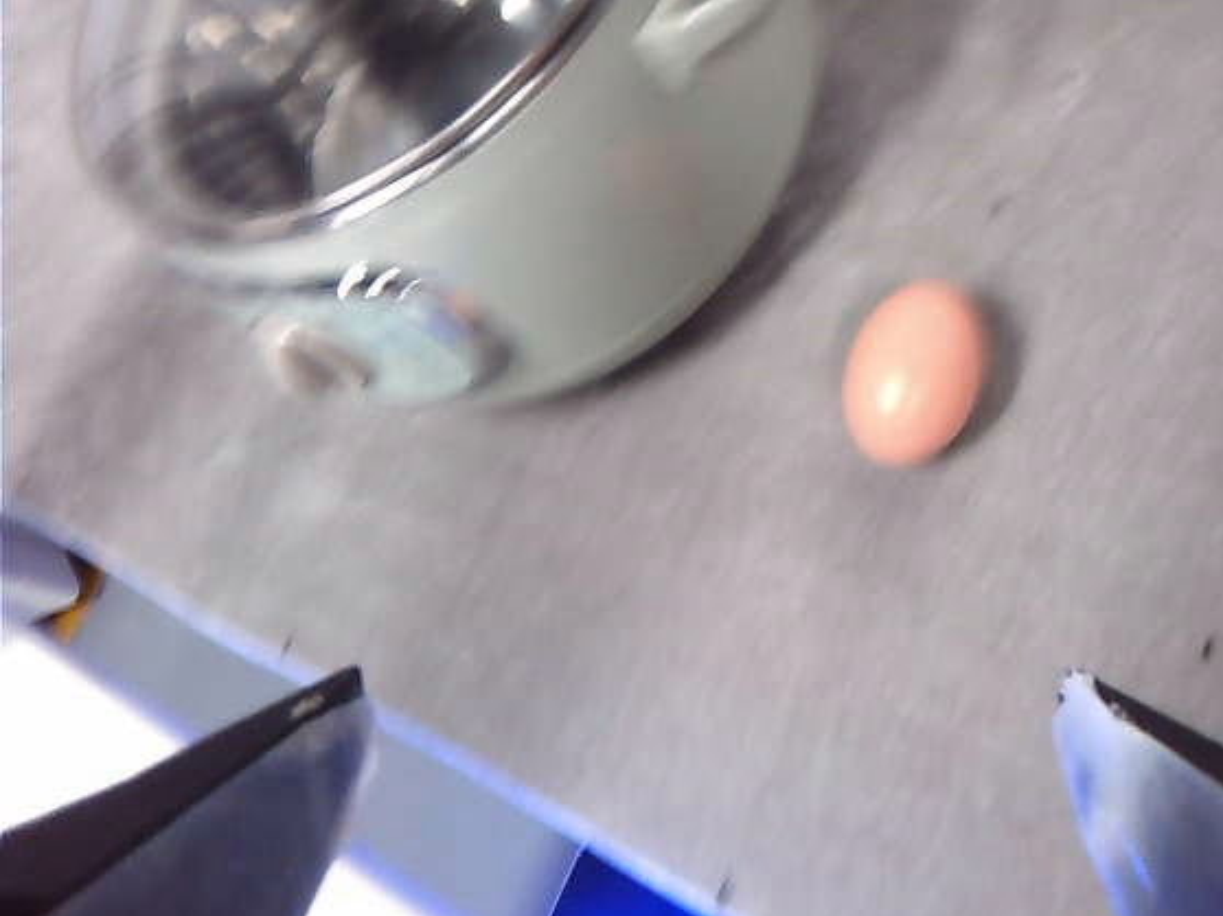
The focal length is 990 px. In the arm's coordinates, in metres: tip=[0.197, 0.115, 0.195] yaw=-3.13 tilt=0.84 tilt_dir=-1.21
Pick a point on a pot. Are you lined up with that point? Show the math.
Pot: pixel (485, 224)
Spot straight below the gripper: (941, 824)
Offset right in the image ≈ -0.100 m
Offset up in the image ≈ 0.159 m
Image right, in the arm's axes = (cos(yaw), sin(yaw)) = (cos(-3.13), sin(-3.13)) = (-1.000, -0.012)
Image up, in the arm's axes = (-sin(yaw), cos(yaw)) = (0.012, -1.000)
Move = offset right × image right + offset up × image up = -0.100 × (-1.000, -0.012) + 0.159 × (0.012, -1.000) = (0.102, -0.158) m
New position = tip + move = (0.197, 0.115) + (0.102, -0.158) = (0.299, -0.043) m
Length of the move = √(0.102² + (-0.158)²) = 0.188 m
Lined up (within 0.02 m)? 0.188 ≥ 0.02, so no
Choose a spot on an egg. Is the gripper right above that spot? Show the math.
Egg: pixel (919, 373)
Spot straight below the gripper: (941, 824)
Offset right in the image ≈ 0.010 m (measured in the arm's xy plane; from this camera angle, the point appears left of the landing spot)
Offset up in the image ≈ 0.129 m
Image right, in the arm's axes = (cos(yaw), sin(yaw)) = (cos(-3.13), sin(-3.13)) = (-1.000, -0.012)
Image up, in the arm's axes = (-sin(yaw), cos(yaw)) = (0.012, -1.000)
Move = offset right × image right + offset up × image up = 0.010 × (-1.000, -0.012) + 0.129 × (0.012, -1.000) = (-0.008, -0.129) m
New position = tip + move = (0.197, 0.115) + (-0.008, -0.129) = (0.189, -0.014) m
Length of the move = √((-0.008)² + (-0.129)²) = 0.129 m
Lined up (within 0.02 m)? 0.129 ≥ 0.02, so no
